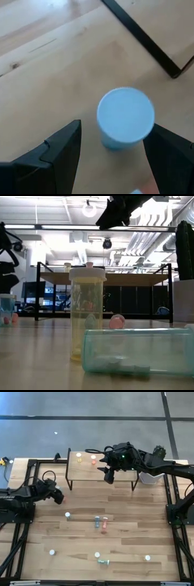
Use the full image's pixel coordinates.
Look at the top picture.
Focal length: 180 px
**For the fingers to point straight at the white cap at pixel 125,116, how much horizontal and vertical travel is needed?**
Right 2 mm, up 21 mm

